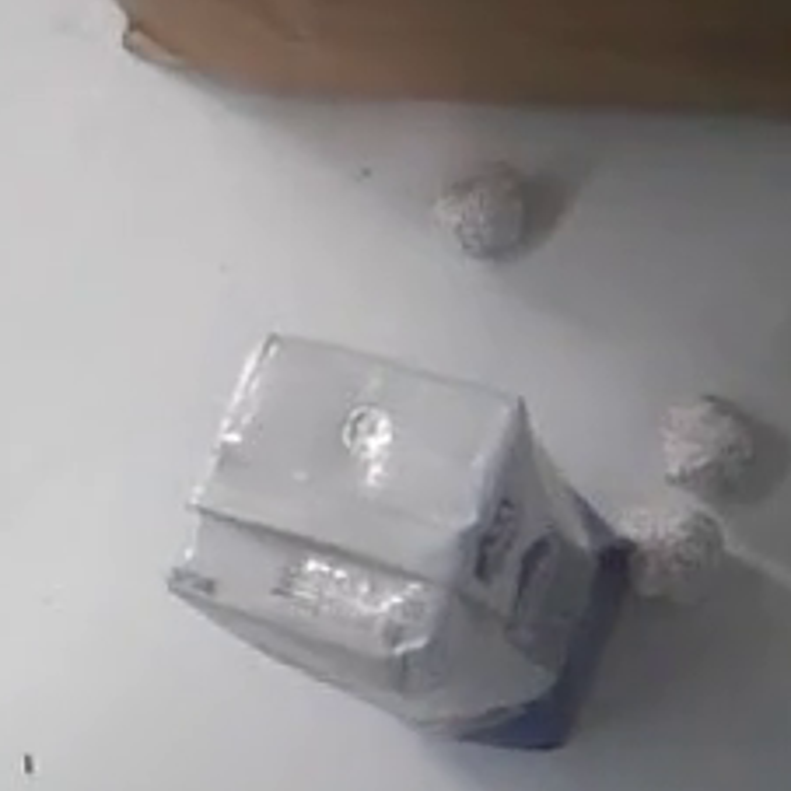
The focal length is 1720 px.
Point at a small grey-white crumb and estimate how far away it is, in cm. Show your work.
Position in the image: (484, 211)
Opposite edges: (435, 211), (526, 211)
Apparent size = 526 - 435 = 91 px
Physical size ≈ 1.9 cm
Distance = focal length * physical size / apparent size = 1720 * 1.9 / 91 = 35.9 cm
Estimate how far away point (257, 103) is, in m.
0.399
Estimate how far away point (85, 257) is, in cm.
40.8
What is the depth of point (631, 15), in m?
0.290
